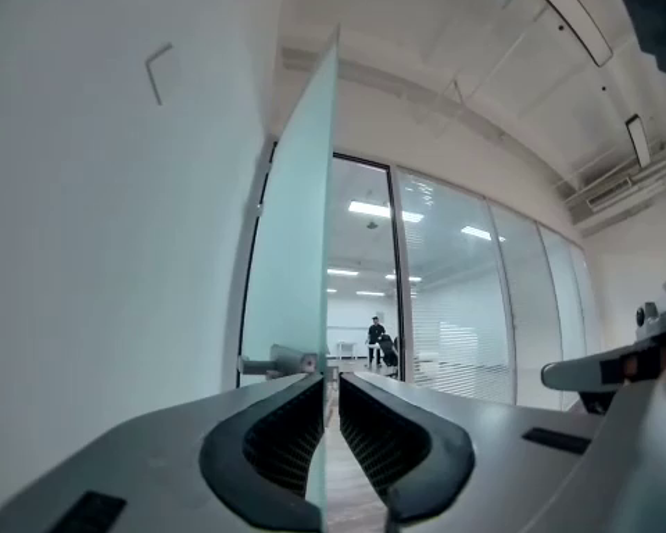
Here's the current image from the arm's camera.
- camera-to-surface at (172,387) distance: 397mm
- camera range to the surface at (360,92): 1660mm
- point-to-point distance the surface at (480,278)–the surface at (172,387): 1835mm
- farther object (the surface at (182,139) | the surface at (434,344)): the surface at (434,344)
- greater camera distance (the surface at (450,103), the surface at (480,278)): the surface at (450,103)
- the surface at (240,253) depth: 1007mm
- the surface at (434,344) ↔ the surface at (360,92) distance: 2228mm
